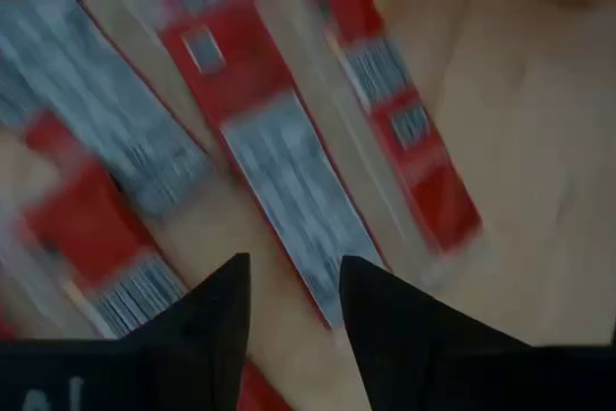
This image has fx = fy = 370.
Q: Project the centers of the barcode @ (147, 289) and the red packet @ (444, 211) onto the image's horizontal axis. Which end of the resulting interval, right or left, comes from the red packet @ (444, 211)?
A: right
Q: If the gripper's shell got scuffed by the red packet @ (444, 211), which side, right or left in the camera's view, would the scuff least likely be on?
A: left
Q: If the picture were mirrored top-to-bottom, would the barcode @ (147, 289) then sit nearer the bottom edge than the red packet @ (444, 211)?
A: no
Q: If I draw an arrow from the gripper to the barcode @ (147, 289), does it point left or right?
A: left
